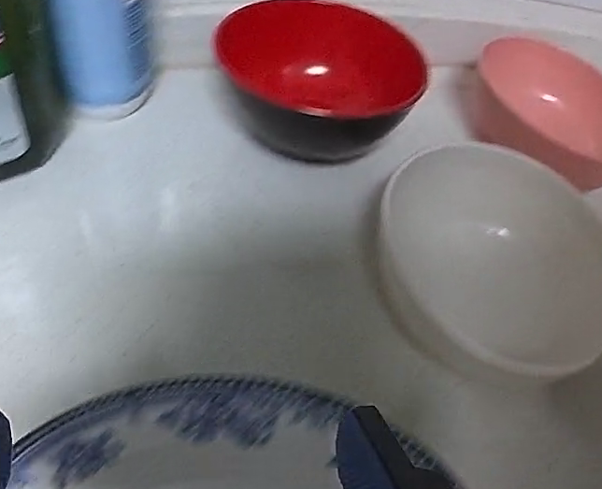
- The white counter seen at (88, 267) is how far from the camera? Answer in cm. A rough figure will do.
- 25cm
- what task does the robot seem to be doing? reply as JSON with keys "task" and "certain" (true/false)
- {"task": "handling dishes on a counter, possibly the blue-patterned plate", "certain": false}
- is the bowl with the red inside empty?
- Yes, it's empty.
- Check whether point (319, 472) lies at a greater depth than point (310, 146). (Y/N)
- N
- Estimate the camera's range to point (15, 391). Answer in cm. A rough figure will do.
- 21cm
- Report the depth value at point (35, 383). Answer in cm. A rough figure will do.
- 21cm
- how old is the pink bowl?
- Can't tell the pink bowl's age from a photo.
